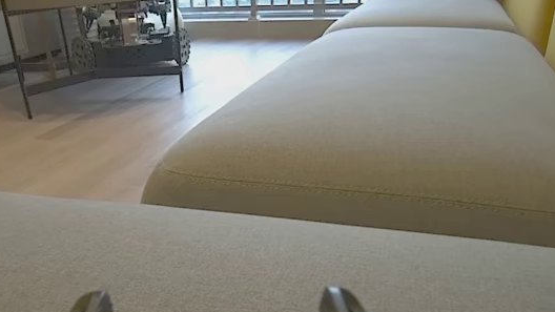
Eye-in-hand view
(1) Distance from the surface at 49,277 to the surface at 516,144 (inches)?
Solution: 20.6 in.
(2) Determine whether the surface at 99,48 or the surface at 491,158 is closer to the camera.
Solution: The surface at 491,158.
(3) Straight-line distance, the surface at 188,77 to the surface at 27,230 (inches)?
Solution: 98.8 in.
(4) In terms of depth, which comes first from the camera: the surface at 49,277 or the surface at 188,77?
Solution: The surface at 49,277.
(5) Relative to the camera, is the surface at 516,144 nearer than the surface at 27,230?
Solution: No.
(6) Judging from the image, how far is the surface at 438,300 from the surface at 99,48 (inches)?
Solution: 116.9 in.
